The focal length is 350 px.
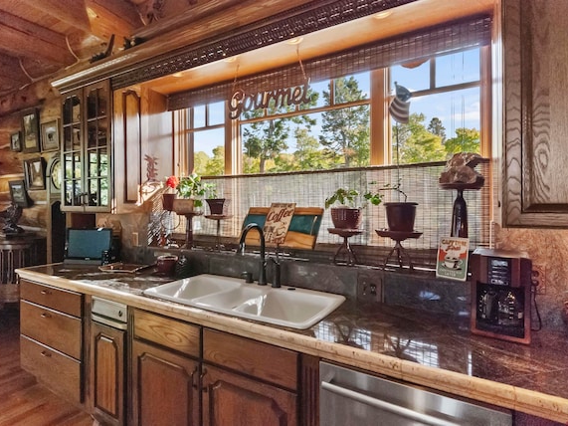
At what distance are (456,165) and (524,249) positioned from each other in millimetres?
424

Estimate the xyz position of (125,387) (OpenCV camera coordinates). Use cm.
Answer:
(-84, 92, 180)

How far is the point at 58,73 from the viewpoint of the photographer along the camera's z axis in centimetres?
352

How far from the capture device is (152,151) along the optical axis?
2.65m

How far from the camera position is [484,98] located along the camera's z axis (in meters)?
1.63

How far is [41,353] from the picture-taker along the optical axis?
225 cm

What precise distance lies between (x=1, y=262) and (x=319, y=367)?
12.3 feet

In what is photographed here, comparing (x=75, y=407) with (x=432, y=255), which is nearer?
(x=432, y=255)

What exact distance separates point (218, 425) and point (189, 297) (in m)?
0.78

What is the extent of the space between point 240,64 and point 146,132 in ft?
3.19

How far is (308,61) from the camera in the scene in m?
2.03

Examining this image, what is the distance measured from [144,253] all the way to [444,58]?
2.32 metres

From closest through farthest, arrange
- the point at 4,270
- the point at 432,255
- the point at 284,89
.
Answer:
the point at 432,255 → the point at 284,89 → the point at 4,270

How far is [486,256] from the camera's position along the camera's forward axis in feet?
3.89

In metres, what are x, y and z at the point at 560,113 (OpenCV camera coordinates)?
(0.83, -0.30, 1.07)

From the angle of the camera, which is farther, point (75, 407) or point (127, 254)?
point (127, 254)

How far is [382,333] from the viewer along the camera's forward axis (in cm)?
125

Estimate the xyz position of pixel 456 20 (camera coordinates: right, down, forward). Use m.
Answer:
(0.77, -0.86, 1.58)

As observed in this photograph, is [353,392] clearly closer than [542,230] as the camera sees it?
Yes

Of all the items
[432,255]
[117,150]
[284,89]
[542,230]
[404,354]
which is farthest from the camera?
[117,150]

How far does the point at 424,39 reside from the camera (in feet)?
5.44

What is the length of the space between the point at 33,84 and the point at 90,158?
1966 mm

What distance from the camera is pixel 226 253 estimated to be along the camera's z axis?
2205mm
